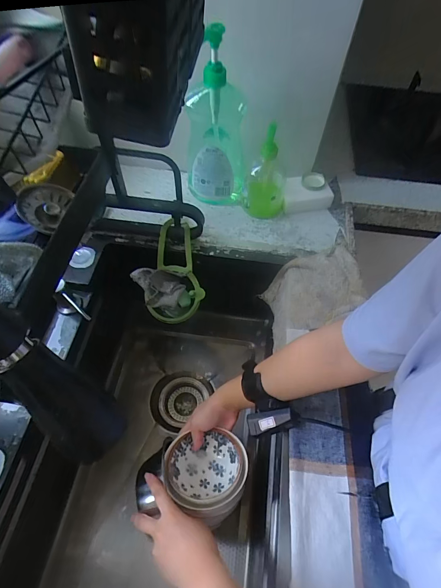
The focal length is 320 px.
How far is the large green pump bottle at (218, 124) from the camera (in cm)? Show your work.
Edge pixels: (215, 22), (214, 205)
Real size: about 33.1 cm
Apparent size = sqrt((215 - 214)^2 + (205 - 22)^2) = 183 px
Distance from the camera = focal length * real size / apparent size = 320 * 33.1 / 183 = 57.9 cm
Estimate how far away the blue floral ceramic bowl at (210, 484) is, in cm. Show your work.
Edge pixels: (212, 429), (212, 528)
Real size: about 15.4 cm
Apparent size = 528 - 429 = 99 px
Distance from the camera = focal length * real size / apparent size = 320 * 15.4 / 99 = 49.8 cm
